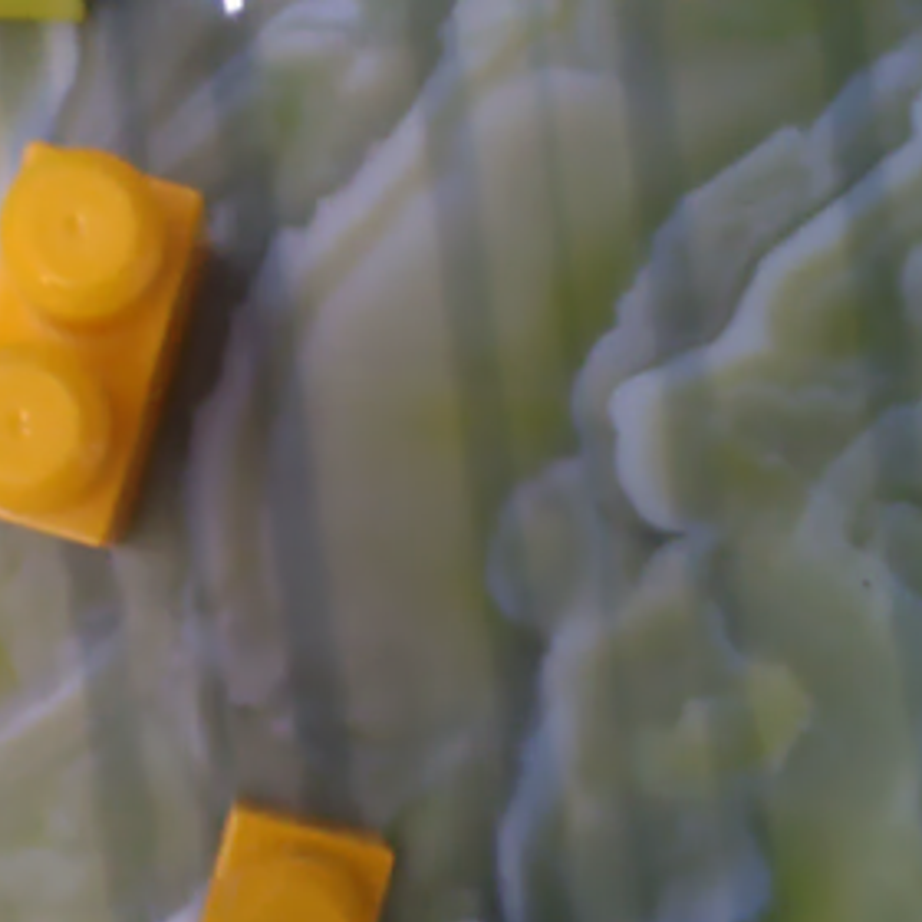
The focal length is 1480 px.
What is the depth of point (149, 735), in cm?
28.8
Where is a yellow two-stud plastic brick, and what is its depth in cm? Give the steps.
Position in the image: (60, 390)
Edges: (19, 521), (125, 165)
Span in pixels = sqrt((125 - 19)**2 + (521 - 165)**2) = 371 px
Physical span ~ 5.8 cm
Distance = focal length * physical span / span in pixels = 1480 * 5.8 / 371 = 23.1 cm
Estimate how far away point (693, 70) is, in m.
0.292
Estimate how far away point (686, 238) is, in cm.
29.3
